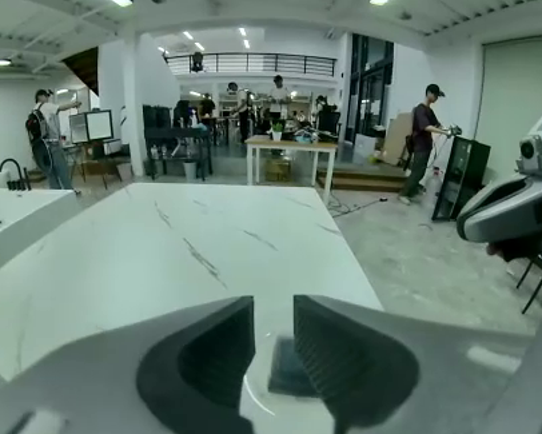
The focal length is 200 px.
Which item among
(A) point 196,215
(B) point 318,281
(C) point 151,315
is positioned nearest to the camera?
(C) point 151,315

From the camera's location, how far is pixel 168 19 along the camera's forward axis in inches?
87.10

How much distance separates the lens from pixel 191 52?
4152 mm

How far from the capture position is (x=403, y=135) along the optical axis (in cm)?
352.5

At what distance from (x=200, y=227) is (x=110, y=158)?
4.569 metres

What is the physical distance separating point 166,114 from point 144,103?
0.766 m

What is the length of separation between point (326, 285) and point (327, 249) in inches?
3.90

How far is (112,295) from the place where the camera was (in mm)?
248

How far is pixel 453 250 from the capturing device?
164.6 cm

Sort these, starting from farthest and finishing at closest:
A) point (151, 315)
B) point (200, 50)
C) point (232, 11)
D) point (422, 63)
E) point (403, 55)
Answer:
point (200, 50) → point (403, 55) → point (422, 63) → point (232, 11) → point (151, 315)

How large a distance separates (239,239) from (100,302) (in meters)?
0.267

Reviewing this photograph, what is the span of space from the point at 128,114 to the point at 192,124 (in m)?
1.313

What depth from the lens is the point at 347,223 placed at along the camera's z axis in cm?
217.4

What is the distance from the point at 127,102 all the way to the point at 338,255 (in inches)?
170.67

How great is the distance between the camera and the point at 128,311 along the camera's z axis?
0.231 meters

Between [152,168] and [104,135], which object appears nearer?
[104,135]

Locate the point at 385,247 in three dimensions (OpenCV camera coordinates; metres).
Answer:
(1.076, 0.306, 1.762)

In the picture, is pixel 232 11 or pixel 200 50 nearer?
pixel 232 11

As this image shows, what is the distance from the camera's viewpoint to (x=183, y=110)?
3.432m

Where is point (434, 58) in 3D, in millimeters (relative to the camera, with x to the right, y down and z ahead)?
(3011, -2804, 2376)

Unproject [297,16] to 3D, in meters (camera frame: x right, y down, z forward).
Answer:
(0.429, -3.187, 2.304)

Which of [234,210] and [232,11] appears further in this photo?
[232,11]

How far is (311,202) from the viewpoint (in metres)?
0.599
